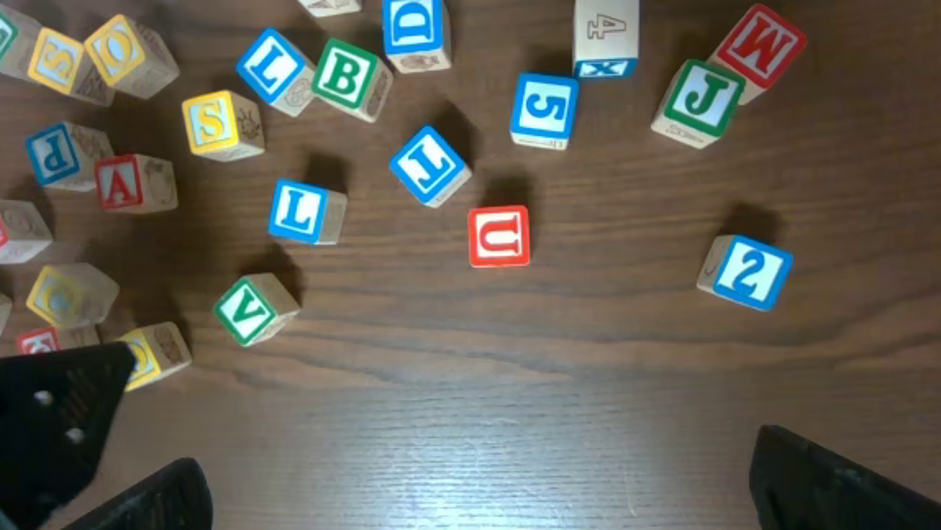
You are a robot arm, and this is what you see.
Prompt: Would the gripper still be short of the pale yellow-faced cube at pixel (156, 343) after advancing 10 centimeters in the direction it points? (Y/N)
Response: Y

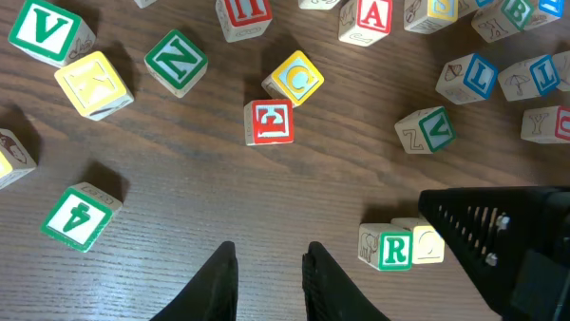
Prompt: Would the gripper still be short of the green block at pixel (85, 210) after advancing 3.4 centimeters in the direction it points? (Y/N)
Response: Y

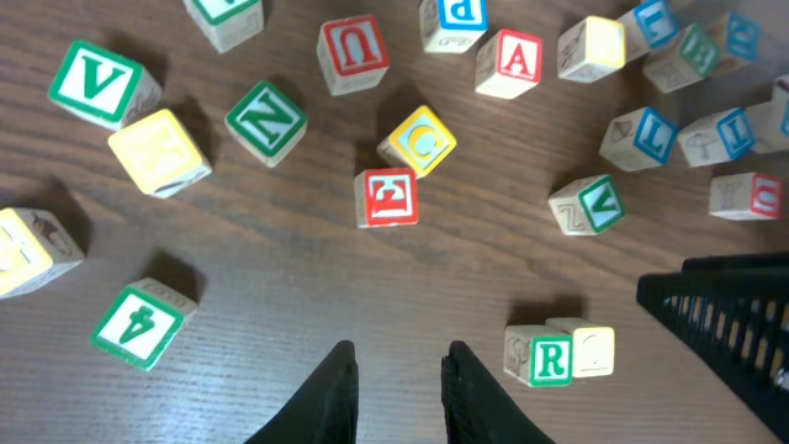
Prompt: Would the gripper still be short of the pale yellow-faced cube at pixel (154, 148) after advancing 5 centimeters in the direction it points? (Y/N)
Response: Y

